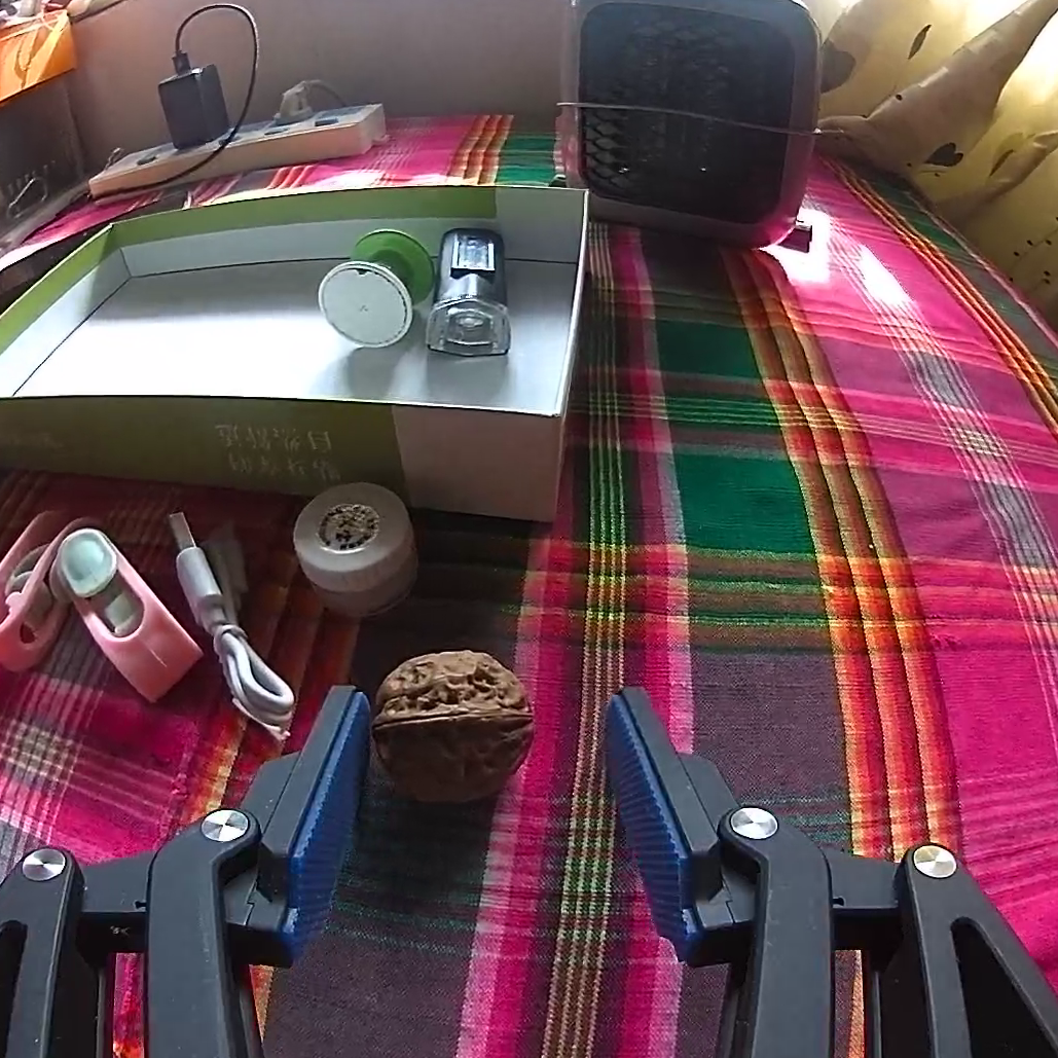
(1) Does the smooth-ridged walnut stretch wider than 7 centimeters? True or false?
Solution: false
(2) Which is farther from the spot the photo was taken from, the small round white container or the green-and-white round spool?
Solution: the green-and-white round spool
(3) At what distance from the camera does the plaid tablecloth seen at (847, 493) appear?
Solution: 16.3 centimeters
